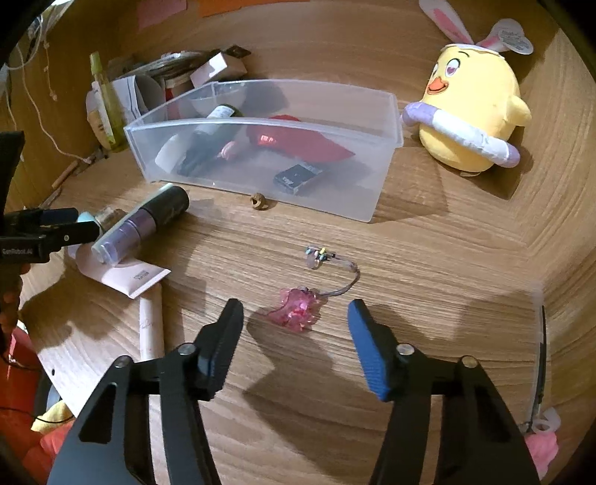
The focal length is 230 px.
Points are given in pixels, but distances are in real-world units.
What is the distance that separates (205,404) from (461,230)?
0.769ft

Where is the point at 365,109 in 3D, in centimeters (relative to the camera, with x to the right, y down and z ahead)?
(8.6, -16.6, 23.0)

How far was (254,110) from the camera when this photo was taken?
0.907ft

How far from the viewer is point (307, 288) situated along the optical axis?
140 millimetres

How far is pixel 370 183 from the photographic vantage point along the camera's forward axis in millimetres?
145

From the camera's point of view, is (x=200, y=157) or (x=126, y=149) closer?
(x=200, y=157)

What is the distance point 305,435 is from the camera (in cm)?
8.6

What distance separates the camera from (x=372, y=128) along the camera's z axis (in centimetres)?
24.6

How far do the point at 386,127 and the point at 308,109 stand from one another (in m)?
0.100

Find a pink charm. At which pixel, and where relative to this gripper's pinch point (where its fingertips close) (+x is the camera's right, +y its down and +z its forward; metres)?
(296, 310), offset (0.001, 0.000, 0.001)

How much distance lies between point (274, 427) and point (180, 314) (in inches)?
3.48

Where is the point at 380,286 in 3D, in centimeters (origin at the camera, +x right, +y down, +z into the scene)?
(5.6, 2.5, 13.9)

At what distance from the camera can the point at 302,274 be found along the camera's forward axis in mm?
147

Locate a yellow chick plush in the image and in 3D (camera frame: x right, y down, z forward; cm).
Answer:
[471,123], at (17.7, -12.3, 15.1)

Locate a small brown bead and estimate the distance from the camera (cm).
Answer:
[258, 200], 18.5 cm

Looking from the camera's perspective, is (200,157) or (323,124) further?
(323,124)

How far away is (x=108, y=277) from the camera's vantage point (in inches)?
4.66

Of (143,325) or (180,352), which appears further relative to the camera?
(143,325)

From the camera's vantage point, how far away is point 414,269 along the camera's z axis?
5.75 inches

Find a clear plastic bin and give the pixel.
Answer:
[283,187]

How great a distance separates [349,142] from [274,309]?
0.109 meters
